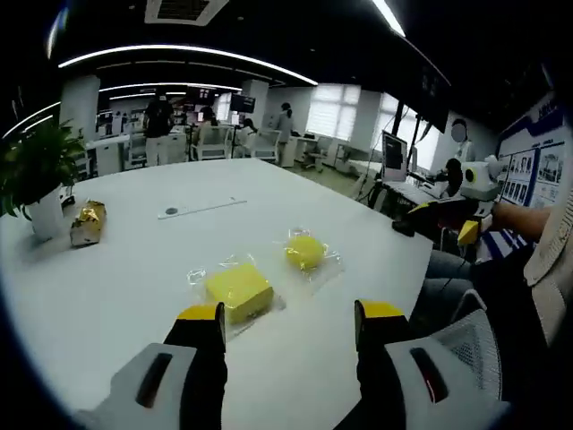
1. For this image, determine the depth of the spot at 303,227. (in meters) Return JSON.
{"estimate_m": 0.526}
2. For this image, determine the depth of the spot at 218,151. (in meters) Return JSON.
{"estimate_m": 2.698}
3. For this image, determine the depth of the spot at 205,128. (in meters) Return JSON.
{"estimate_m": 2.405}
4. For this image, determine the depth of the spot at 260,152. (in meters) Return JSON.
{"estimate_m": 3.025}
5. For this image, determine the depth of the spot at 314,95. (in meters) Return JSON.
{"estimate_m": 5.185}
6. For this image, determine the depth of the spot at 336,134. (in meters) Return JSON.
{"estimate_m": 5.069}
